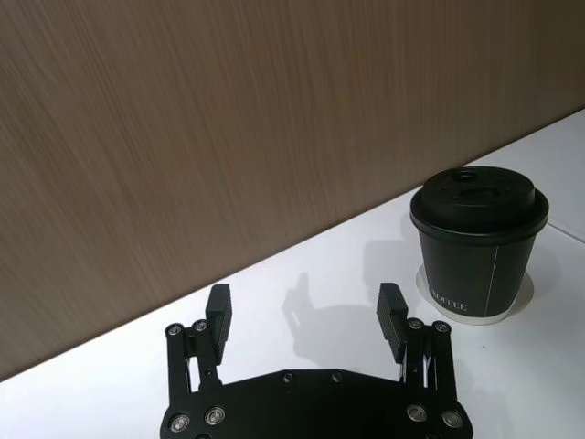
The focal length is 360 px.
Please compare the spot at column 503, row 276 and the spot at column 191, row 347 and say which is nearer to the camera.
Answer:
It's the spot at column 191, row 347.
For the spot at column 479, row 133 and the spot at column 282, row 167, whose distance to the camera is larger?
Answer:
The spot at column 479, row 133.
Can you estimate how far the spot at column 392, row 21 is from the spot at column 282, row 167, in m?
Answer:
It comes to 0.197 m.
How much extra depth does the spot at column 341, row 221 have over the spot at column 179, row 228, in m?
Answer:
The spot at column 341, row 221 sits 0.095 m further back.
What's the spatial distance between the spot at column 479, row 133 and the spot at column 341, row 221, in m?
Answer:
Straight line: 0.247 m.
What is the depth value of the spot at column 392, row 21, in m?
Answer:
0.382 m, roughly.
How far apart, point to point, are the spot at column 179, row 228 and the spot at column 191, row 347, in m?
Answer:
Just about 0.206 m.
